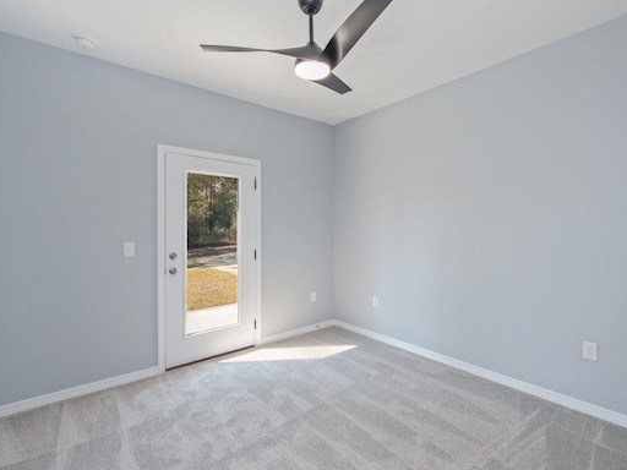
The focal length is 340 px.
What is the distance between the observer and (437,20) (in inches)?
83.7

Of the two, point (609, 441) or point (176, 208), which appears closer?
point (609, 441)

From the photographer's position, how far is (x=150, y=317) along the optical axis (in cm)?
307

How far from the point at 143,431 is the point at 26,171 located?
198 cm

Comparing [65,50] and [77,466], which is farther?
[65,50]

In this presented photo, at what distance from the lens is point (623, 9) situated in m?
1.95

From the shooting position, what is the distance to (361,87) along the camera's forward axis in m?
3.15

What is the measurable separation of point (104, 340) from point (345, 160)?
3066 mm

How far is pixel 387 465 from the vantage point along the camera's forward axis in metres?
1.84

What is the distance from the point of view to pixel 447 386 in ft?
8.77

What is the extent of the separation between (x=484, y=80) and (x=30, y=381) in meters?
4.22

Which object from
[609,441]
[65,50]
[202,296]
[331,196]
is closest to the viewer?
[609,441]

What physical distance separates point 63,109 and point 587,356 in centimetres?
422

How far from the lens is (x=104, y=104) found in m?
2.82

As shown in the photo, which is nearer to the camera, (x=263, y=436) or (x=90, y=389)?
(x=263, y=436)

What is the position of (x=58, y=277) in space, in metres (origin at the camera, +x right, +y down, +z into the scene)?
(-1.90, 0.31, 2.65)

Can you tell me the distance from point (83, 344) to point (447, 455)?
2.73 m

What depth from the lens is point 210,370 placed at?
3128 mm

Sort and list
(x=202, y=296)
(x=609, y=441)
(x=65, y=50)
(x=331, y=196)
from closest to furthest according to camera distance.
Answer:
(x=609, y=441) < (x=65, y=50) < (x=202, y=296) < (x=331, y=196)

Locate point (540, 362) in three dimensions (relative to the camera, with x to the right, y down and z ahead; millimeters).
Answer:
(1748, 980, 2464)

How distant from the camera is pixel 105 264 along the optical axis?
285 cm

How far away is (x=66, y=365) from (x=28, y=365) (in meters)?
0.22

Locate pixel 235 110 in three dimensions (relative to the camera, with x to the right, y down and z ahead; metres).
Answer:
(-0.79, -1.29, 3.53)
